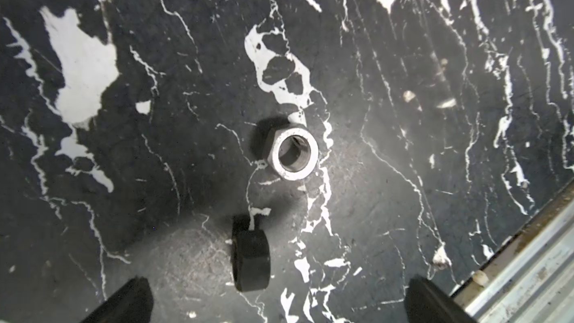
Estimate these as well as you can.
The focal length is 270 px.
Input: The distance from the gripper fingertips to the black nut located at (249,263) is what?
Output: 24 mm
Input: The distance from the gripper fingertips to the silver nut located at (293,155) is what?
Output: 60 mm
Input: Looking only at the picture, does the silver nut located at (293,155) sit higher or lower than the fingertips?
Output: higher
